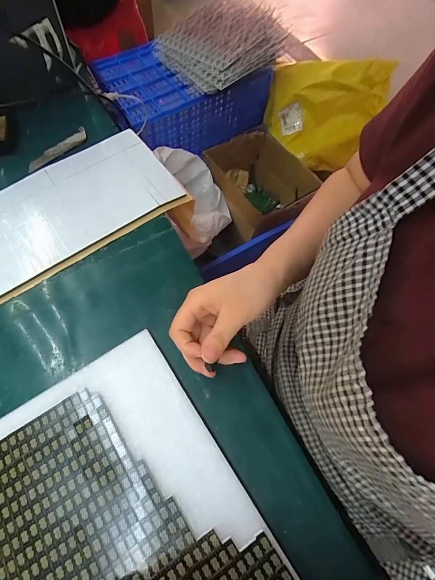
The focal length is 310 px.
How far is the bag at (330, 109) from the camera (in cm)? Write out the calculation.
Opposite edges: (266, 106), (385, 105)
Actual size ≈ 42.3 cm
Size in the image = √((385 - 266)² + (106 - 105)²) = 119 px
Depth = focal length · actual size / size in the image = 310 · 42.3 / 119 = 110.2 cm
